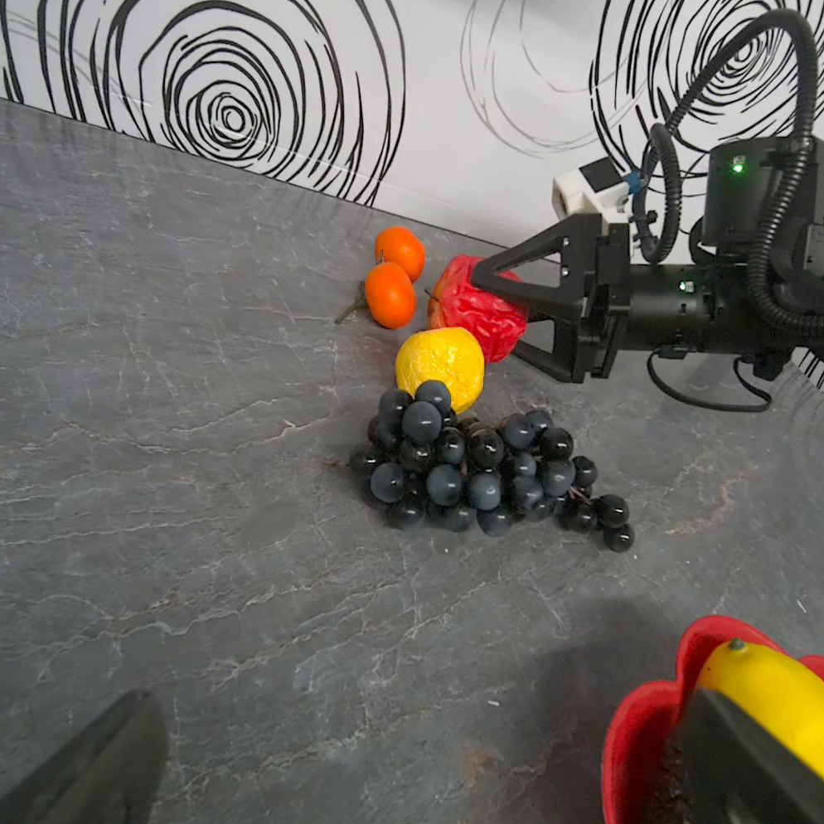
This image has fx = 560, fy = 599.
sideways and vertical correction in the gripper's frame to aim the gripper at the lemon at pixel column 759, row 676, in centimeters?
right by 13.9 and down by 11.5
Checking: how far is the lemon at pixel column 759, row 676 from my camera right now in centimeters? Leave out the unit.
23.1
